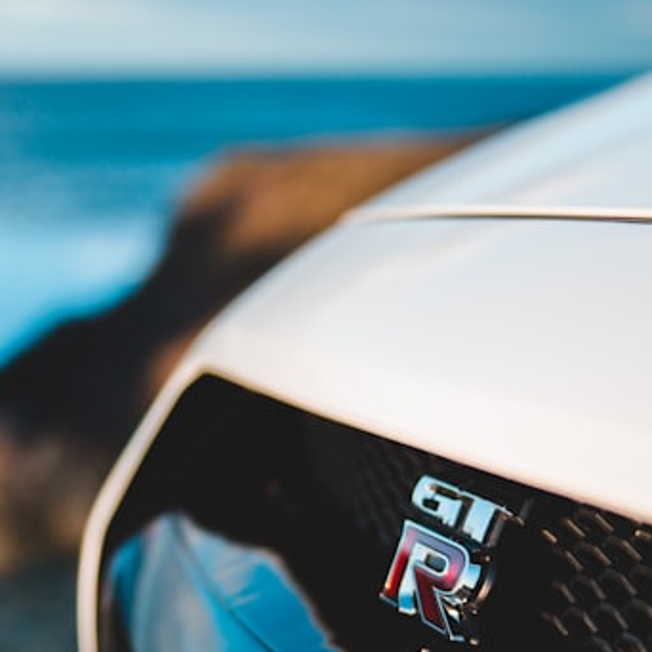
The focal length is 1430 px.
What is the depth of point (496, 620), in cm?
84.5
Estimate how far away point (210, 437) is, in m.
1.175
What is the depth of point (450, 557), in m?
0.855
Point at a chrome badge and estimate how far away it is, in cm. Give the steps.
Position in the image: (445, 557)
Opposite edges: (429, 628), (458, 489)
Size in the image = √((458 - 429)² + (628 - 489)²) = 142 px
True size ≈ 8.6 cm
Distance = focal length · true size / size in the image = 1430 · 8.6 / 142 = 86.6 cm
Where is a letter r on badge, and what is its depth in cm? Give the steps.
Position in the image: (429, 576)
Opposite edges: (408, 521), (452, 637)
Size in the image = √((452 - 408)² + (637 - 521)²) = 124 px
True size ≈ 7.6 cm
Distance = focal length · true size / size in the image = 1430 · 7.6 / 124 = 87.6 cm
